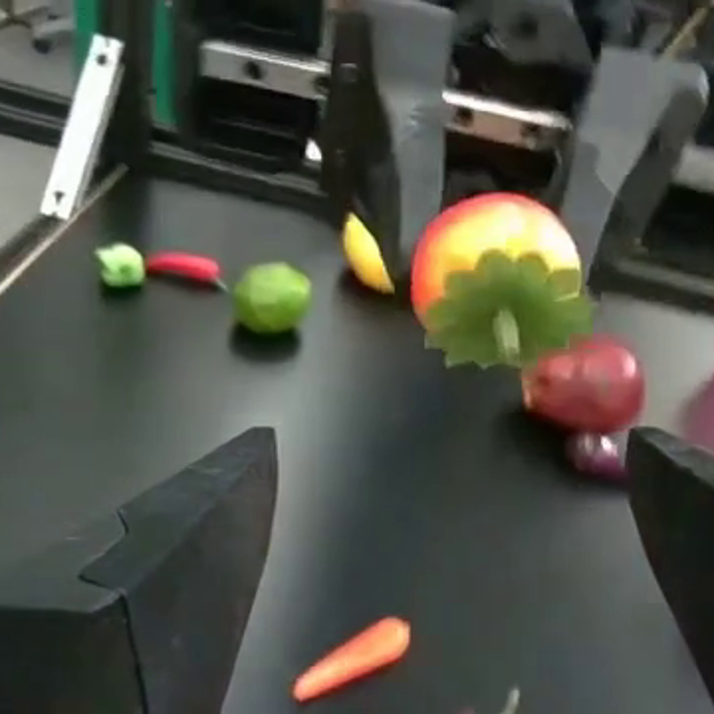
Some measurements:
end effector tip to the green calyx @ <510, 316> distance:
2.6 cm.
